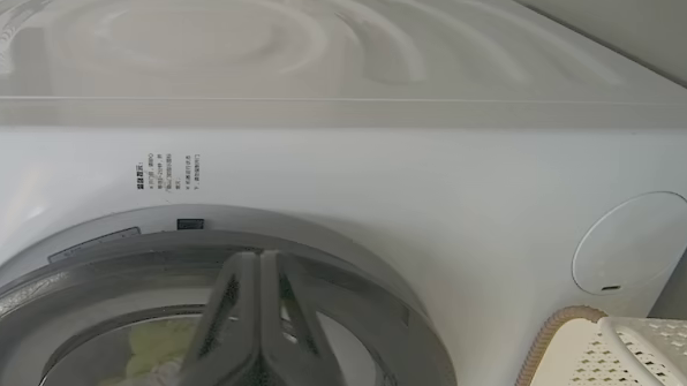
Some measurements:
Check if the surface at [571, 380] is closer to camera than the surface at [626, 154]. (Y/N)
N
Check if the surface at [552, 103] is closer to camera than the surface at [113, 164]. (Y/N)
N
Check if the surface at [416, 120] is closer to camera than the surface at [468, 7]. (Y/N)
Y
does the surface at [6, 254] exceed 690 mm in distance from the camera
(Y/N)
N
Say how far the surface at [468, 7] is from the surface at [416, 120].
343 mm
